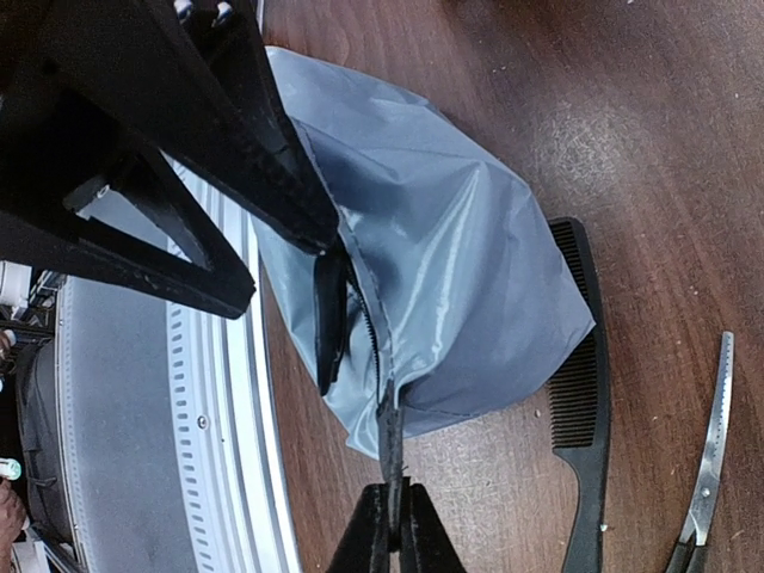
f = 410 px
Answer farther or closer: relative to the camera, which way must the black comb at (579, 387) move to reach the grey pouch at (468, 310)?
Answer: Closer.
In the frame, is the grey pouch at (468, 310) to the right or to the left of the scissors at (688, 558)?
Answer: Left.
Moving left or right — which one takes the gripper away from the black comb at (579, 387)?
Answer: Left.
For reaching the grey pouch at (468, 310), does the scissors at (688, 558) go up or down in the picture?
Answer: Up.
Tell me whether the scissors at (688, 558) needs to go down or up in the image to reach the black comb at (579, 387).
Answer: Up.
